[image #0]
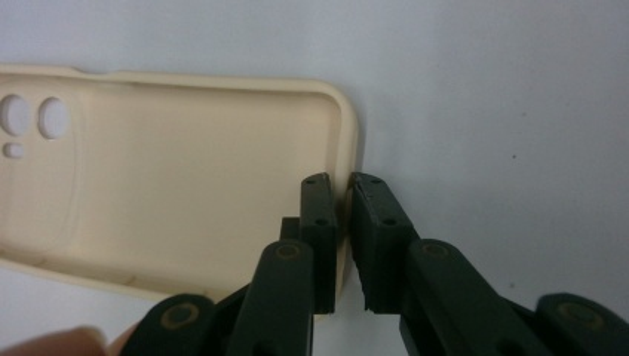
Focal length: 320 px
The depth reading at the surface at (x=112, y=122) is 13.2 cm.
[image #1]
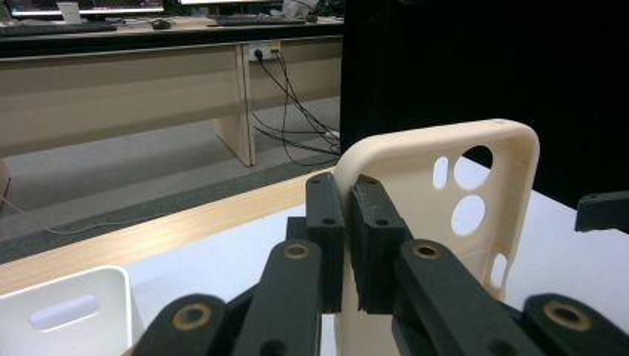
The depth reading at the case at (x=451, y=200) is 16.5 cm.
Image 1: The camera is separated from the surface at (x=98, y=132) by 138.4 cm.
